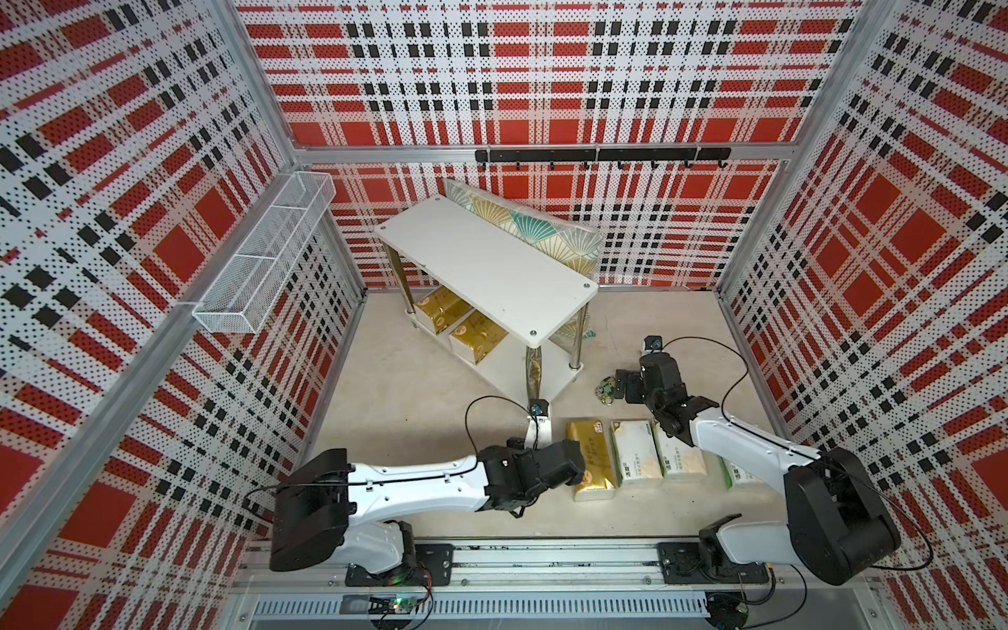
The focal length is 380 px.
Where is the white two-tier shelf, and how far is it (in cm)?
(507, 312), 71.7 cm
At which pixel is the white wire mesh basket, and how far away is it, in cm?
(238, 300), 69.8 cm
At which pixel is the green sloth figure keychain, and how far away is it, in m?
(606, 391), 0.981 m
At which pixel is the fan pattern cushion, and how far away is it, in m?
(580, 251), 0.811 m
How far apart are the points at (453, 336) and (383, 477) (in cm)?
51.2
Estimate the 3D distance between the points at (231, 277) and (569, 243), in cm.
64.5
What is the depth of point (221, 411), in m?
0.714
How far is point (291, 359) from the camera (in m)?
0.931
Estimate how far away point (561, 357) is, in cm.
100.9
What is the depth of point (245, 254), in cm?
72.3
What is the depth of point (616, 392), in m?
0.851
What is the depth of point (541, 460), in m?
0.579
